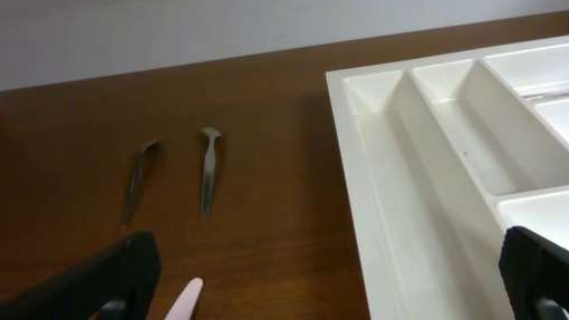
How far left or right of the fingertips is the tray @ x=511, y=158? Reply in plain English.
The horizontal offset in the image from the tool tip to the tray @ x=511, y=158 is 6.8 in right.

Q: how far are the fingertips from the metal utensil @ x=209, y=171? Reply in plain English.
The distance from the fingertips to the metal utensil @ x=209, y=171 is 12.0 in.

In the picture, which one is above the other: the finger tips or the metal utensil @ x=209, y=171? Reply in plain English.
The metal utensil @ x=209, y=171 appears above the finger tips in the picture.

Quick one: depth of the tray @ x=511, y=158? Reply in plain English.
The camera sees the tray @ x=511, y=158 at a depth of 13.8 in.

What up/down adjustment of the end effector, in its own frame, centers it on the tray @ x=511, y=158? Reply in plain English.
For the arm to point straight at the tray @ x=511, y=158, its up/down shift in gripper coordinates is 4.5 in down.

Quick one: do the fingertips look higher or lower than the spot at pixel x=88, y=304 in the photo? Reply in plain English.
The fingertips are higher in the photo.

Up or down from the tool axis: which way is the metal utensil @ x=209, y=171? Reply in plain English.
In the gripper's frame, the vertical direction toward the metal utensil @ x=209, y=171 is down.

